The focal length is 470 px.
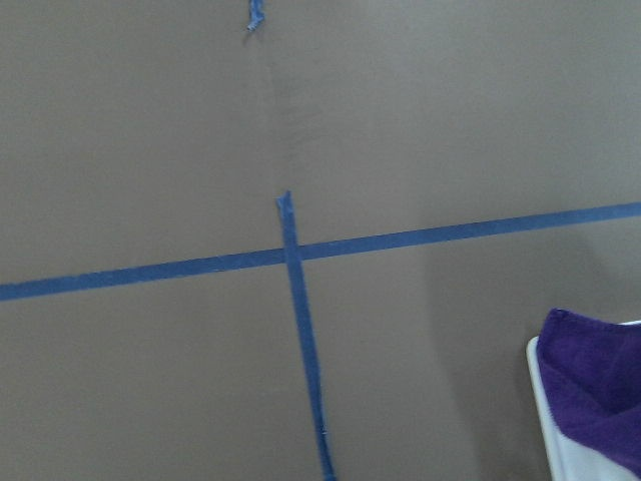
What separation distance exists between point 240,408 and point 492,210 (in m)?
0.21

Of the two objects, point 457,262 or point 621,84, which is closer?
point 457,262

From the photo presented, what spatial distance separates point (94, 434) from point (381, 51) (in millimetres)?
308

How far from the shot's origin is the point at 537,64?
0.34 meters

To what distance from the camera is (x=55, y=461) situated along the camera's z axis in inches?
10.49

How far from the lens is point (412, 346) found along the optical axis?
0.30m

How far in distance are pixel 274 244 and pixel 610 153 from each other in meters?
0.25

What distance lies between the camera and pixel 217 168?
303 mm

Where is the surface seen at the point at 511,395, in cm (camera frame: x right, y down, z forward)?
(12.4, 9.9, 30.4)

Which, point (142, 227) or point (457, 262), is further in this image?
point (457, 262)

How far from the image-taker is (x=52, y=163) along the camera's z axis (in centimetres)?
29.0

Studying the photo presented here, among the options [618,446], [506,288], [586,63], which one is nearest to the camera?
[618,446]

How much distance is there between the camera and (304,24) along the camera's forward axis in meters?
0.33

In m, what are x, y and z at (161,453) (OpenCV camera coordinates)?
(-0.094, 0.123, 0.273)

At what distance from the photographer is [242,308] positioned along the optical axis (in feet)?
0.96

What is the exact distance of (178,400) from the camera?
0.915ft

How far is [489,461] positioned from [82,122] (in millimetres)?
337

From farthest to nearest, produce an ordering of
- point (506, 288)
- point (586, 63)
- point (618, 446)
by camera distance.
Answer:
point (586, 63)
point (506, 288)
point (618, 446)

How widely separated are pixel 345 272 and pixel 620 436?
0.19 meters

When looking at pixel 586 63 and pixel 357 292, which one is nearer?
pixel 357 292

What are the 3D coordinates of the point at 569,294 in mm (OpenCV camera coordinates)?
(171, 35, 320)

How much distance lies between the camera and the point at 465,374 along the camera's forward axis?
30.3 centimetres

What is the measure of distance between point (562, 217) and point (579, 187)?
2.7 cm
